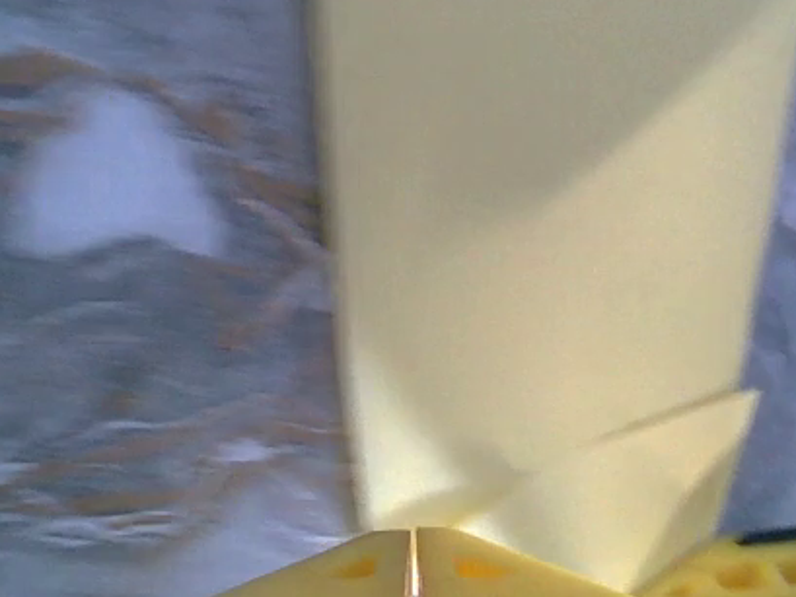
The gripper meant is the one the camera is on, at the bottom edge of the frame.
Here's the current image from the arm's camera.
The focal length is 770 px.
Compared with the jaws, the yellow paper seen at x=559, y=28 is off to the right.
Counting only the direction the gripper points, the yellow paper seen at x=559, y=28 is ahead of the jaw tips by 2.1 inches.
